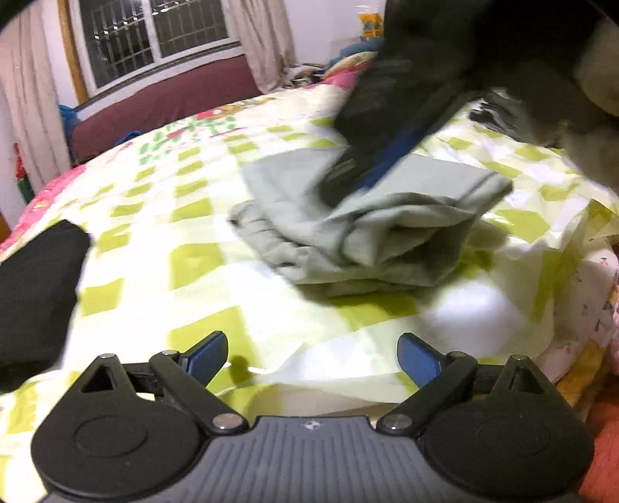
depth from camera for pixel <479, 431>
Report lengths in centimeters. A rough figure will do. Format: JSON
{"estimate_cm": 5}

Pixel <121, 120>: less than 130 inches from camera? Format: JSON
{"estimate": true}

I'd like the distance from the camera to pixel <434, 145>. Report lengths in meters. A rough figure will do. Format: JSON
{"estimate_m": 0.41}

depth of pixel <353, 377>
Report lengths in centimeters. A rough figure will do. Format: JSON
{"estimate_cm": 15}

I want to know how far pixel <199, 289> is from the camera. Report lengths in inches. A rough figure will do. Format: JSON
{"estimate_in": 9}

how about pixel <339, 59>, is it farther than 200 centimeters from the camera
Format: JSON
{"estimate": false}

